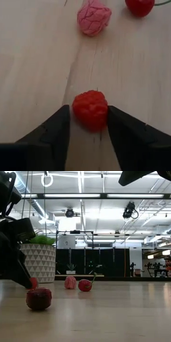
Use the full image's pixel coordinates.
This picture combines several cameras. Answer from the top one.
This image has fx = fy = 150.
How far forward until the jaws are level with the pink berry at pixel (x=94, y=17)?
A. 4 cm
B. 7 cm
A
Along the viewing direction, how far away is the red raspberry at pixel (x=90, y=109)?
A. 5 cm
B. 10 cm
B
Please state the horizontal and vertical adjustment that aligns the gripper's axis with the pink berry at pixel (x=94, y=17).
A. right by 1 cm; down by 7 cm
B. right by 1 cm; up by 7 cm
B
